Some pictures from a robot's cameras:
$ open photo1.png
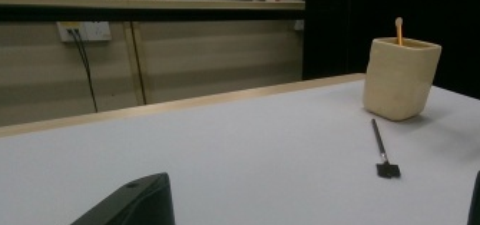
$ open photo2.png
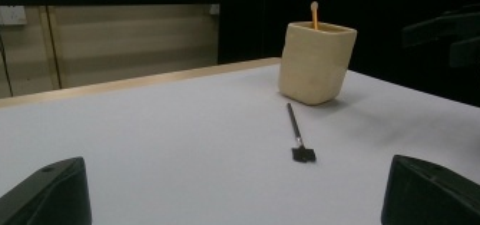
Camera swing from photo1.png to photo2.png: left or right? Right.
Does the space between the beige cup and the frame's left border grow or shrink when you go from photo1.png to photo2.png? Shrink.
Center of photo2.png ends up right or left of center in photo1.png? Right.
